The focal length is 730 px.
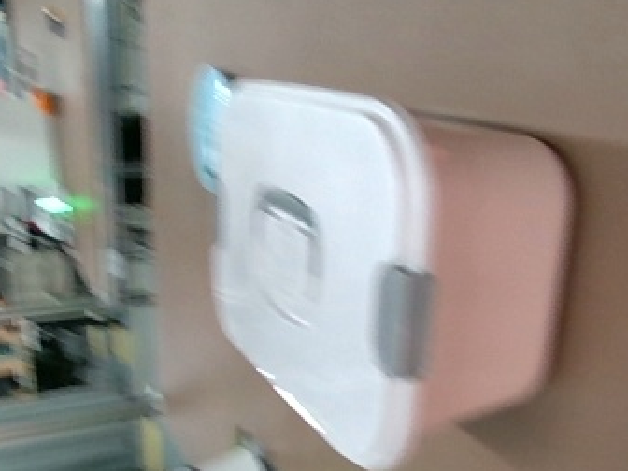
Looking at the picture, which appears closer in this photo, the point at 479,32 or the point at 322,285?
the point at 322,285

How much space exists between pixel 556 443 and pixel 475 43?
0.999ft

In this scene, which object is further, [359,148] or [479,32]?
[479,32]

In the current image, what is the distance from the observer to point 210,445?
1.289 metres

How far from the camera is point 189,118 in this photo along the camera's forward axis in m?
1.258

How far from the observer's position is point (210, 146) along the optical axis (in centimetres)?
111.9

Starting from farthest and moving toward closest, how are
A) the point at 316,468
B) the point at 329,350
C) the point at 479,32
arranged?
the point at 316,468
the point at 479,32
the point at 329,350

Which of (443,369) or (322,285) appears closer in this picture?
(443,369)

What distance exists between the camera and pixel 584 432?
473 mm

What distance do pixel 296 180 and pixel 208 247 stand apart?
747 mm

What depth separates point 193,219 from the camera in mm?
1298

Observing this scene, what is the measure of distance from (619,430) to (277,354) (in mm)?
259

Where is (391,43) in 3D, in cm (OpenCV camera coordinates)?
(7.1, -17.2, 67.3)

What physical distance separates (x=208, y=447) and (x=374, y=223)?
1005 millimetres

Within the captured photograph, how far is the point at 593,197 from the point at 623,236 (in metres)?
0.035

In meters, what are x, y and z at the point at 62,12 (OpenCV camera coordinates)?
(-0.841, -0.742, 2.530)

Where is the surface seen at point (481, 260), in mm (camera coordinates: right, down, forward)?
(99, 15, 424)

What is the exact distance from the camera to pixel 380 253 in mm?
406

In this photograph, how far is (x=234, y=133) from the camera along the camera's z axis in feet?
2.027

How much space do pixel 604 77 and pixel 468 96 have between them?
5.37 inches

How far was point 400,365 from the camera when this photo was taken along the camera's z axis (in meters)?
0.403

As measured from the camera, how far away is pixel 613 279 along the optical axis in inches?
17.67

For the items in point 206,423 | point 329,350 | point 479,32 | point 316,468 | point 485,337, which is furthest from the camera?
point 206,423
